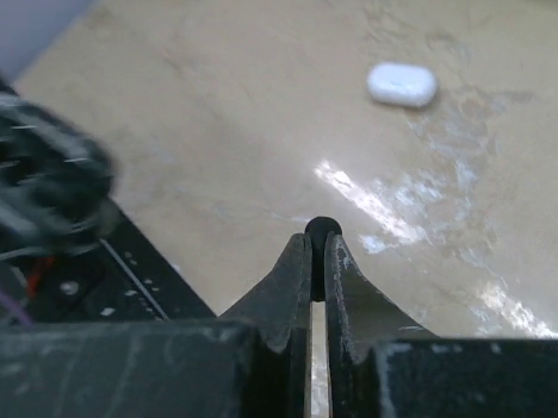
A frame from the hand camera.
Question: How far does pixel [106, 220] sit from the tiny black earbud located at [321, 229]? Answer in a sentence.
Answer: I'd say 4.0 inches.

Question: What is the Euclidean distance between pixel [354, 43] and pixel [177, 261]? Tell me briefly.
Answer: Close to 11.4 inches.

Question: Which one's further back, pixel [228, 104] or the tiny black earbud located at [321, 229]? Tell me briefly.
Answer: Farther: pixel [228, 104]

